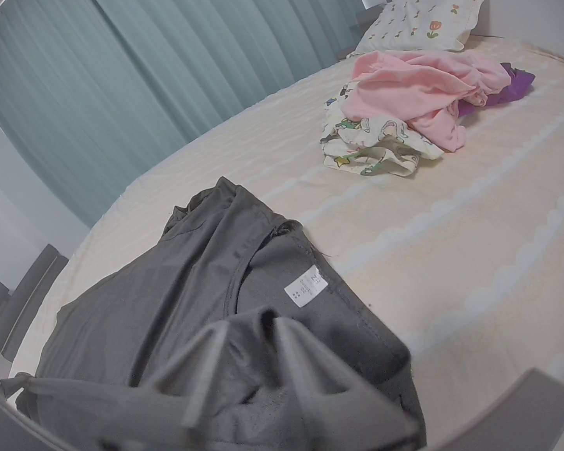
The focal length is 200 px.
<question>Camera-wise, the spot at pixel <207, 84> or the spot at pixel <206, 157>, which is closer?</question>
<answer>the spot at pixel <206, 157></answer>
<question>The spot at pixel <354, 280> to the spot at pixel <207, 84>, how far in meters? Round it.</question>
<answer>1.51 meters</answer>
<question>How much distance separates the camera from the spot at pixel <331, 214> in meters? Round it.</question>
<answer>0.21 meters</answer>
<question>Estimate the camera's range to the spot at pixel <124, 162>. (Unit: meters) Round it.</question>
<answer>1.37 meters</answer>
<question>What's the depth to the spot at pixel <280, 246> in meters? Round it.</question>
<answer>0.19 meters</answer>
<question>Please report the distance between the lens and the spot at pixel <354, 280>. (Unit: meters) Round it.</question>
<answer>0.15 meters</answer>
